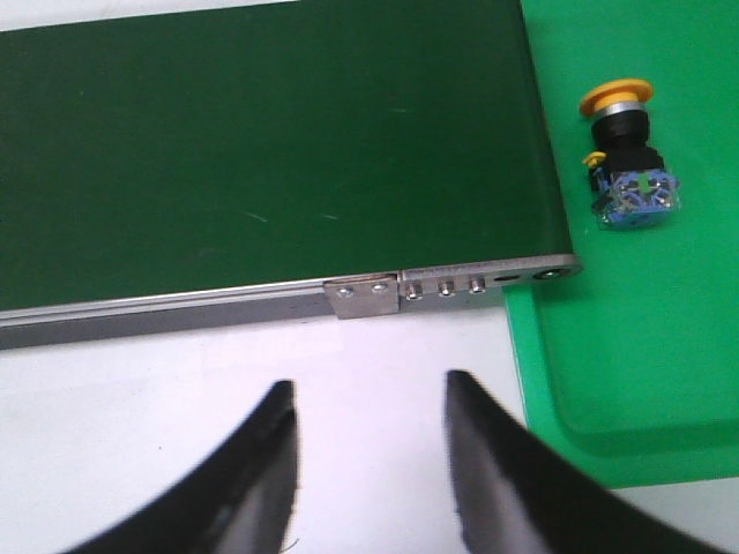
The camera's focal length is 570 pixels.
side offset the bright green tray at (x=627, y=346)	right 5.2 inches
